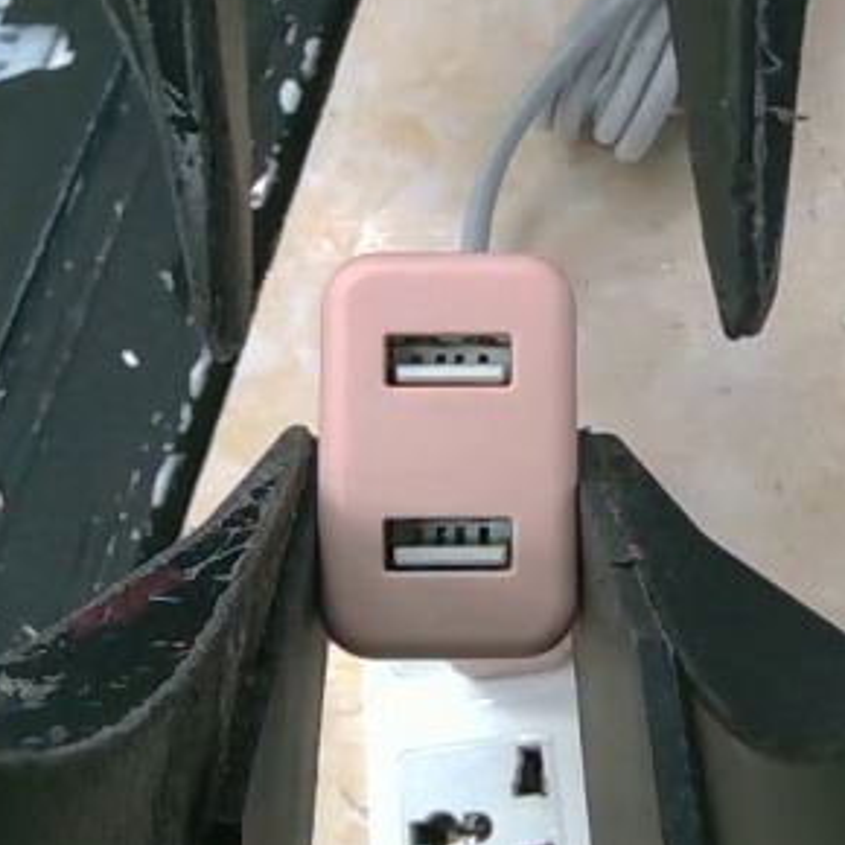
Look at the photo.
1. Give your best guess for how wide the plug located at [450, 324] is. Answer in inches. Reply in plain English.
Width-wise, the plug located at [450, 324] comes in at 1.0 inches.
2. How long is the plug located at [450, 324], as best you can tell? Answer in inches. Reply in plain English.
At its longest, the plug located at [450, 324] measures roughly 1.5 inches.
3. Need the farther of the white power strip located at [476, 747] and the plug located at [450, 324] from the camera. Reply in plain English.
Depth comparison of the white power strip located at [476, 747] and the plug located at [450, 324]: the farther is the white power strip.
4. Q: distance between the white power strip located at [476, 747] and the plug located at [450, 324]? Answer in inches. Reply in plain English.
The direct distance between the white power strip located at [476, 747] and the plug located at [450, 324] works out to 6.7 inches.
